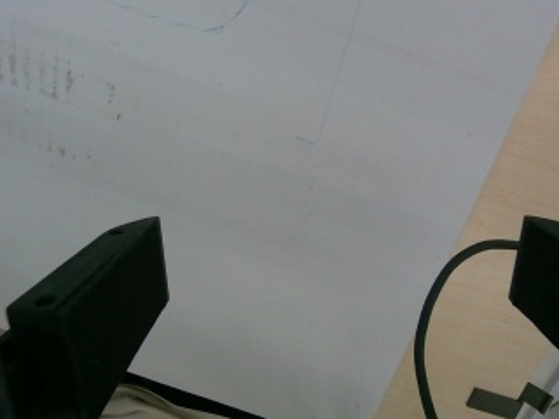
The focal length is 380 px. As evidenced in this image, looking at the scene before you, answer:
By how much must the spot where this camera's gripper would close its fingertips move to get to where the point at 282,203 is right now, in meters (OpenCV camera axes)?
(-0.013, -0.013, 0.196)

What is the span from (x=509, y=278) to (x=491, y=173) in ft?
0.31

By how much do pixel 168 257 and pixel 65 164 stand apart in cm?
11.5

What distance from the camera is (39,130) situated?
1.061ft

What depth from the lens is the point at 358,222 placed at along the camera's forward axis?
0.30 m

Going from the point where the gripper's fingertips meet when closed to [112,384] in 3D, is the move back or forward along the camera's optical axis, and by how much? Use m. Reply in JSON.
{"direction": "back", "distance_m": 0.039}

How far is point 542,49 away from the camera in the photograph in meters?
0.25

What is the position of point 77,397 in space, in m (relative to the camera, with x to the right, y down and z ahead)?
(-0.033, 0.031, 0.063)

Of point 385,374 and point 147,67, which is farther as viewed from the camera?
point 385,374

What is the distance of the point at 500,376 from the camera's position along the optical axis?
33.8cm

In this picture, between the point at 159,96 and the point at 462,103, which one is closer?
the point at 462,103

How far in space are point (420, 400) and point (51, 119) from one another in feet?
1.36

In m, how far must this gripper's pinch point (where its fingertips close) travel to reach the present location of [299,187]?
0.19

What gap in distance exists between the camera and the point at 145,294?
0.09 m

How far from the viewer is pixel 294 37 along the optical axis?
275mm

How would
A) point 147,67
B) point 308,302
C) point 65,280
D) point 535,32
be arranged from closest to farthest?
1. point 65,280
2. point 535,32
3. point 147,67
4. point 308,302

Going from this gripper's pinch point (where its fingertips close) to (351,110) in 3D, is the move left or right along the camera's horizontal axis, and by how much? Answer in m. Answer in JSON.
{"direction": "right", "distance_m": 0.039}

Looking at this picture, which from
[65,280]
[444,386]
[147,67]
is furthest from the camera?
[444,386]

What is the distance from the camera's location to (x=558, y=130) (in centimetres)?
27.7

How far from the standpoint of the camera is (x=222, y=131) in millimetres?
300

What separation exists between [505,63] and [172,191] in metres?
0.27

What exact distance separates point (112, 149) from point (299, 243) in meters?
0.17

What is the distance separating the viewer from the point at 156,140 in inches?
12.23

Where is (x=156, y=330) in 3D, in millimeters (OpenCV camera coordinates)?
(-113, 112, 356)

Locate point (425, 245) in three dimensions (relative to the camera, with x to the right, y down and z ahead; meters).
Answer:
(0.118, 0.029, 0.299)

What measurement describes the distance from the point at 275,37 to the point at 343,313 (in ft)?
0.75
